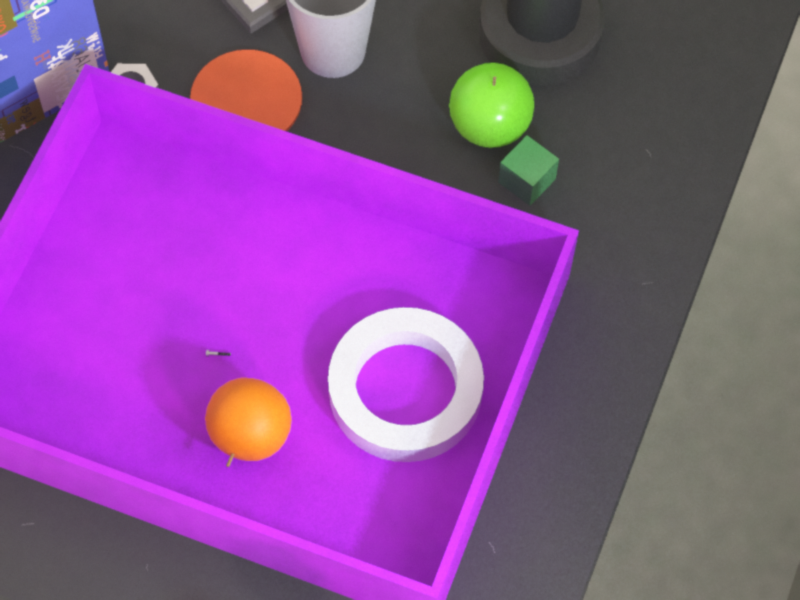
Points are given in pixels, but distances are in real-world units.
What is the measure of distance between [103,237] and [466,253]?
28.2cm

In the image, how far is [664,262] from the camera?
147.7 cm

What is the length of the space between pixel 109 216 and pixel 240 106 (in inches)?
5.54

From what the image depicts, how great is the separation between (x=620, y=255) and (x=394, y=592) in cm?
34.1

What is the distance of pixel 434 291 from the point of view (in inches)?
57.50

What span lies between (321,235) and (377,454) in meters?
0.19

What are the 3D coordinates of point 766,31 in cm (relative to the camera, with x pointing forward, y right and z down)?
(157.0, 30.3, -22.2)

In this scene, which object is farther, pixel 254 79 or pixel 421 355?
pixel 254 79

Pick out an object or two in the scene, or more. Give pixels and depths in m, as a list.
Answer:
- coaster (251, 88): 1.536 m

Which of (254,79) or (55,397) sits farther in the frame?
(254,79)

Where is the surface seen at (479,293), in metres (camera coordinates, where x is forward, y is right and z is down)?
(1.460, 0.061, -0.005)

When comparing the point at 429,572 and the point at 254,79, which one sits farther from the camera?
the point at 254,79

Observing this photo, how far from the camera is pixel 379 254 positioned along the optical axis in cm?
147.4

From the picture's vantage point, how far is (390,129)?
152.6 cm

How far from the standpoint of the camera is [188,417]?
1.41 meters

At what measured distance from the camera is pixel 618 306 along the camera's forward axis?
4.790 feet

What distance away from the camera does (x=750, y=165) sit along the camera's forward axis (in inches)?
92.53

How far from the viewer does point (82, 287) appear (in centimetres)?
145.9
